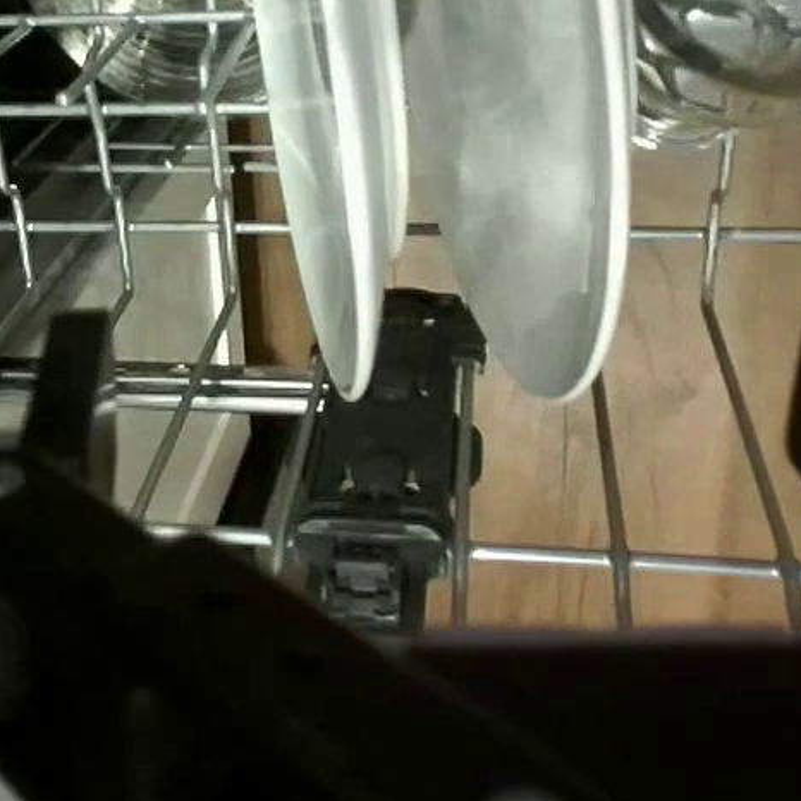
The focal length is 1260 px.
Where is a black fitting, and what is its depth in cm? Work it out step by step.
Location: (387, 490)
Edge pixels: (303, 432), (473, 481)
Size in pixels = √((473 − 303)² + (481 − 432)²) = 177 px
Real size ≈ 5.4 cm
Distance = focal length × real size ÷ size in pixels = 1260 × 5.4 ÷ 177 = 38.4 cm
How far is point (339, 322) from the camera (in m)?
0.299
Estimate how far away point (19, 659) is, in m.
0.116
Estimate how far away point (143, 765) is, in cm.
10.0
